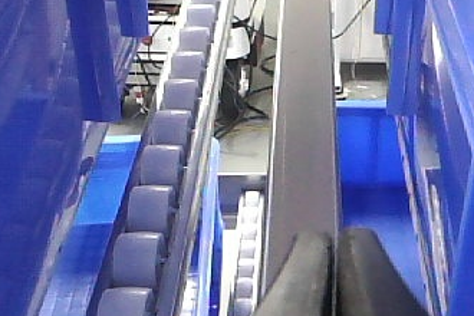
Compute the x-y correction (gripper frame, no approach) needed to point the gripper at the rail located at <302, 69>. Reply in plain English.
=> Shift 16mm to the left and 87mm down.
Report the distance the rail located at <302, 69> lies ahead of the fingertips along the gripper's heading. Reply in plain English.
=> About 379mm along the axis.
